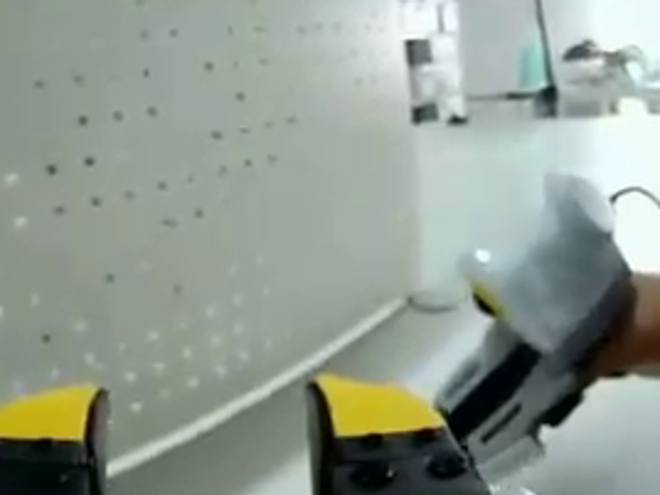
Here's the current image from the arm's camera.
**Question:** Looking at this photo, what's the depth of the surface at 530,451 in centimetres? Just the number.
**Answer:** 23.8

**Question:** Tell me if the surface at 267,217 is nearer to the camera than 31 cm.
**Answer:** Nope.

**Question:** Looking at this photo, what's the depth of the surface at 28,341 in centimetres? Just the number.
**Answer:** 28.0

**Question:** Which one is less deep in the scene, the surface at 560,259 or the surface at 414,414?
**Answer:** surface at 414,414

**Question:** What's farther from the viewpoint: the surface at 16,18 or the surface at 378,185?
**Answer:** surface at 378,185

**Question:** Roughly how far is the surface at 267,217 from the surface at 16,18 in the actual scene in centimetres? Just the number.
**Answer:** 24.2

**Question:** What is the true 3D distance from the surface at 530,451 to the surface at 560,259 in centimetres? Just the number.
**Answer:** 9.7

